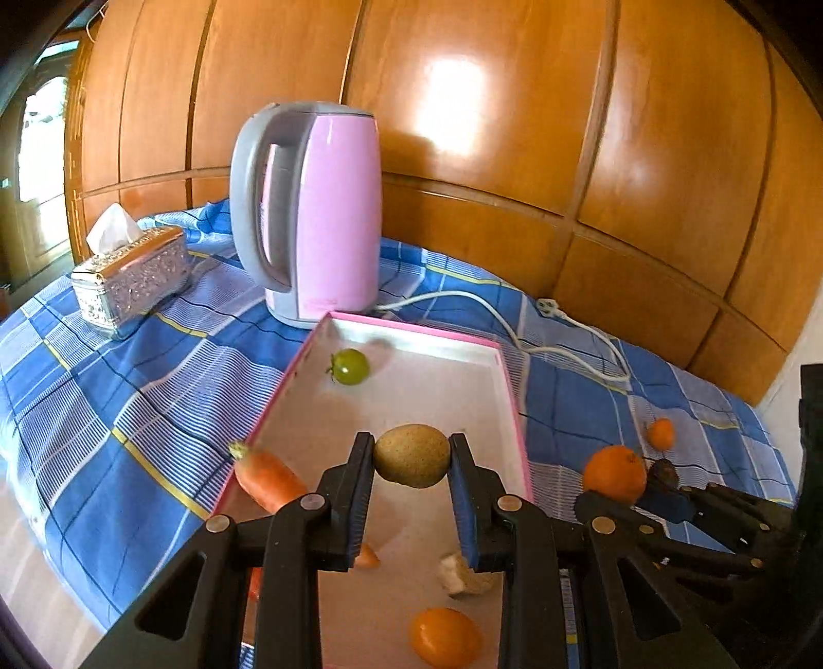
Input: Thinking about the actual objects, which is larger, the brown kiwi or the green tomato @ (351, 367)?
1. the brown kiwi 2. the green tomato
Output: 2
Input: The carrot is where the green tomato @ (351, 367) needs to go. Does it have to move closer to the camera or farther from the camera?
1. farther 2. closer
Output: 2
Input: For a robot that picked up the brown kiwi, which way would it carry it to reach the carrot, left or right in the frame?
1. left 2. right
Output: 1
Input: Which way along the image's horizontal axis does the pink-rimmed white tray @ (494, 391) need to go to meet the pink electric kettle? Pick left or right.
1. right 2. left
Output: 2
Input: Which way, up or down in the image, would the pink electric kettle have to slide to end up at the pink-rimmed white tray @ (494, 391)?
1. up 2. down
Output: 2
Input: The pink electric kettle is the goal: which vertical direction on screen gets the carrot there?
1. up 2. down
Output: 1
Input: Tell me whether the pink electric kettle needs to go down or up in the image to reach the brown kiwi.
1. down 2. up
Output: 1
